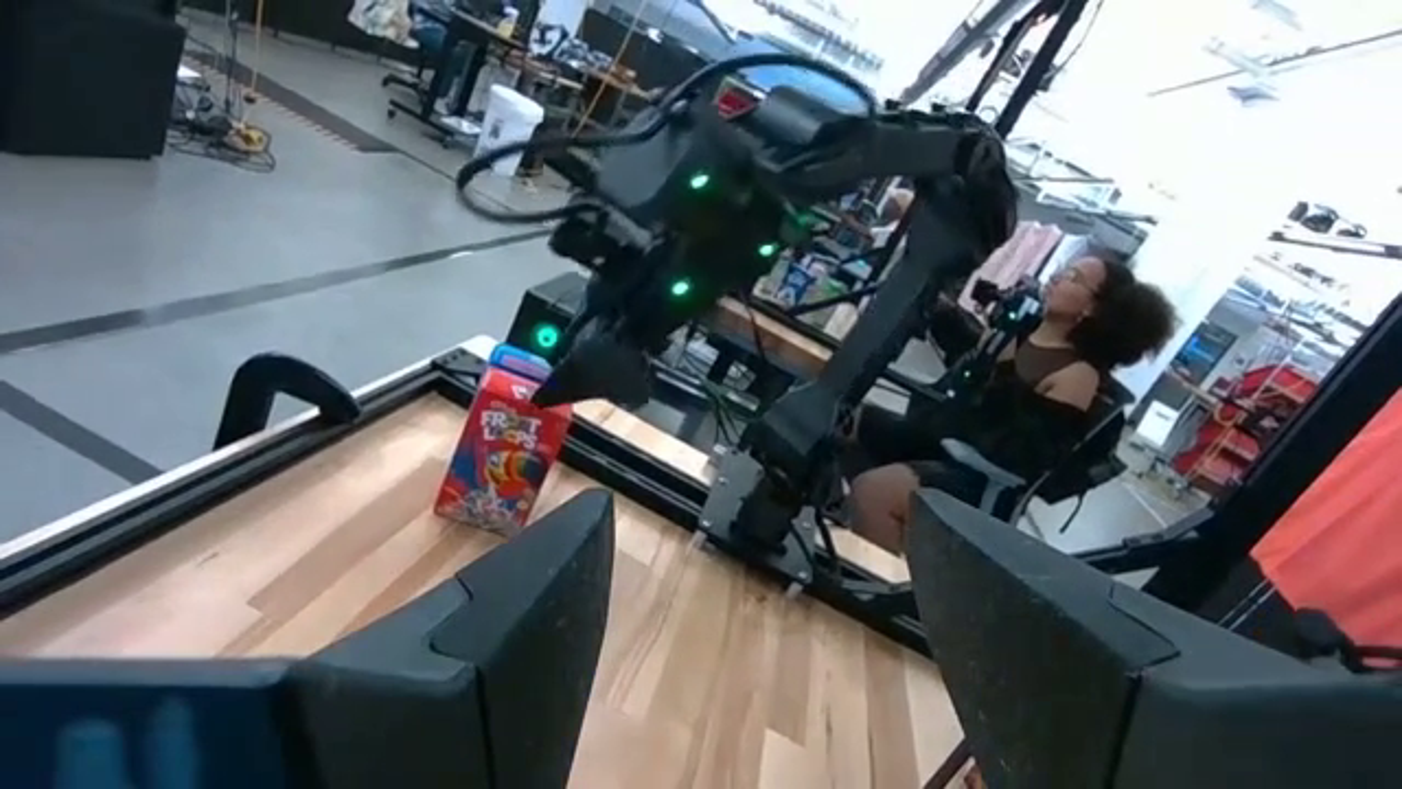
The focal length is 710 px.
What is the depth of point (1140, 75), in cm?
443.7
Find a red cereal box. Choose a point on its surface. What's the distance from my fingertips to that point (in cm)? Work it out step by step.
Where the fingertips would meet: pixel (771, 525), depth ≈ 11.0 cm
Red cereal box: pixel (513, 430), depth ≈ 54.3 cm
Ahead = object depth - fingertip depth = 54.3 - 11.0 = 43.3 cm
Right of the fingertips ≈ -15.6 cm
Down from the fingertips ≈ 0.4 cm
Distance = sqrt(ahead^2 + right^2 + down^2) = sqrt(43.3^2 + (-15.6)^2 + 0.4^2) = 46.0 cm
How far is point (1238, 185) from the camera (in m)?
4.430
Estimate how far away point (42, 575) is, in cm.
36.8
